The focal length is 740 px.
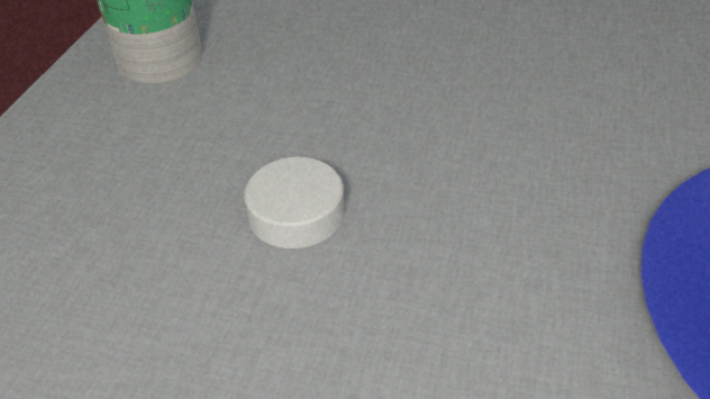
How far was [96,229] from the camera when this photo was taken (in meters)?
0.42

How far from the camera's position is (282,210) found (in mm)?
399

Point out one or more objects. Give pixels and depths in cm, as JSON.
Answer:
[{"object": "cylinder", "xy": [294, 202], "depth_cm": 40.3}]

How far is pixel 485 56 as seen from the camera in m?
0.53

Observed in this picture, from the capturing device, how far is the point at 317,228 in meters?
0.40

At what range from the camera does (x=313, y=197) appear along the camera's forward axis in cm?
40.5

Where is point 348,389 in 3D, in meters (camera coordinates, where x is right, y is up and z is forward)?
(-0.003, -0.087, 0.345)

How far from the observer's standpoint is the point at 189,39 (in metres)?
0.51

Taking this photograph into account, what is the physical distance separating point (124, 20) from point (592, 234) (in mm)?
323

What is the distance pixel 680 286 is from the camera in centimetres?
36.2

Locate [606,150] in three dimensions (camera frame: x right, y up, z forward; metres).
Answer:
(0.158, 0.031, 0.455)

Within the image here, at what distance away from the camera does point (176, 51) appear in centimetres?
50.9
